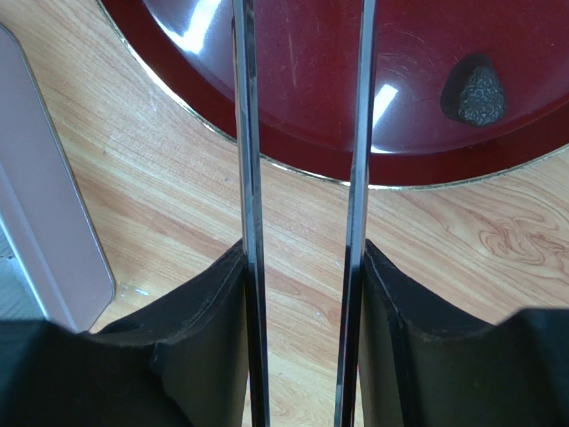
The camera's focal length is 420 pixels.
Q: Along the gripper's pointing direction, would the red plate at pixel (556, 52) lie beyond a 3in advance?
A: Yes
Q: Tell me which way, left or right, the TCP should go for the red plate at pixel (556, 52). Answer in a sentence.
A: The answer is right.
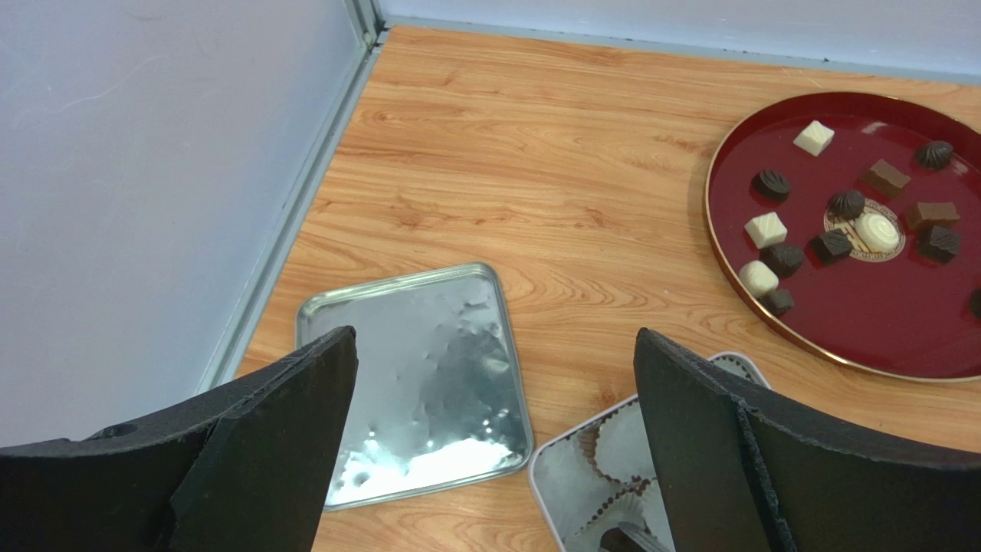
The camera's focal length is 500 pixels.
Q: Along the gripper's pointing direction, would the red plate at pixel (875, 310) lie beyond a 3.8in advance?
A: Yes
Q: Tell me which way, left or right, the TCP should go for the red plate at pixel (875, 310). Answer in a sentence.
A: The answer is right.
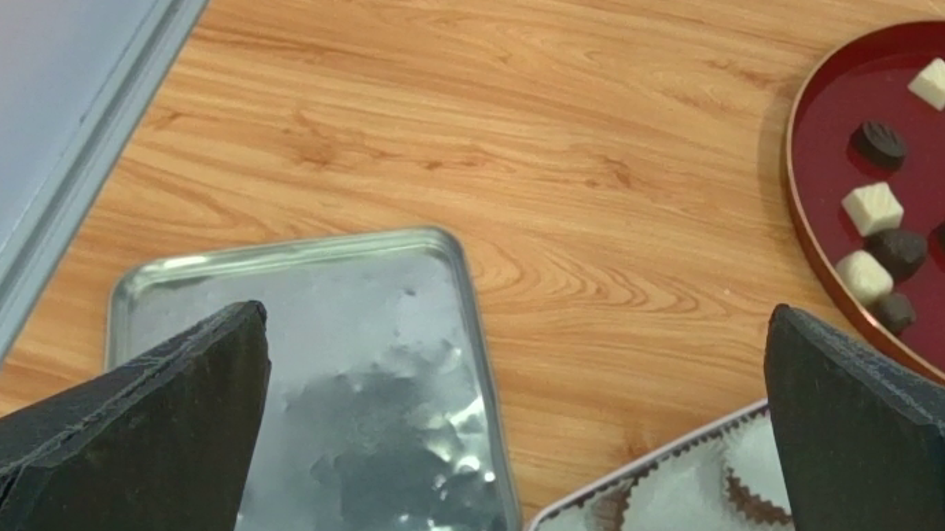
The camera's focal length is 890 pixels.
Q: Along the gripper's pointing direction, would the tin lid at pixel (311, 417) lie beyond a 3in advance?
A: Yes
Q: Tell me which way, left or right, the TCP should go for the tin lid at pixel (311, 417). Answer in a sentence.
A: The answer is left.
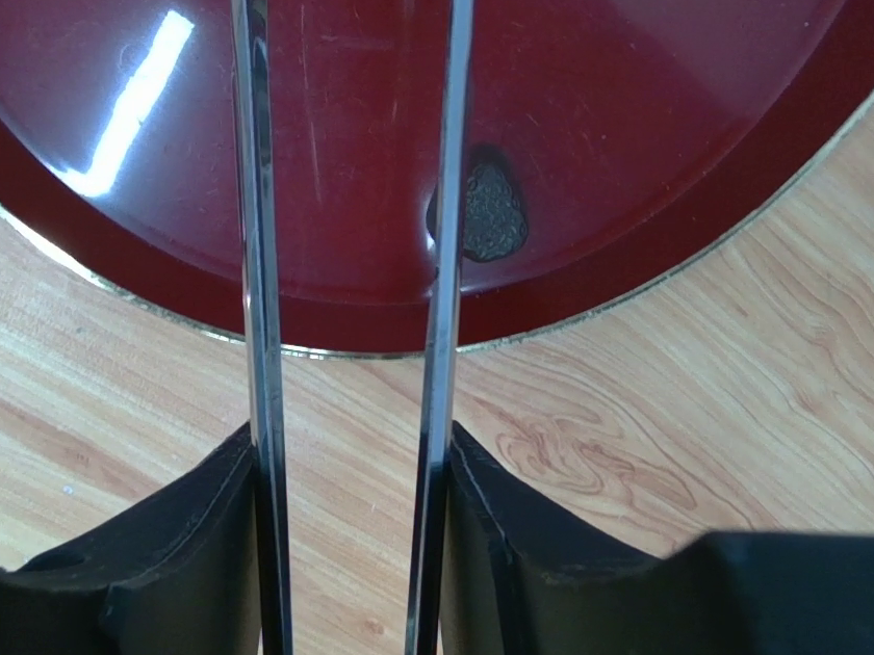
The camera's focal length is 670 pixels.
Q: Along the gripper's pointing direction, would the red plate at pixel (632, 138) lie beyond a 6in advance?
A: No
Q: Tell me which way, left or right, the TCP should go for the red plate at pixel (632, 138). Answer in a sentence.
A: The answer is right.
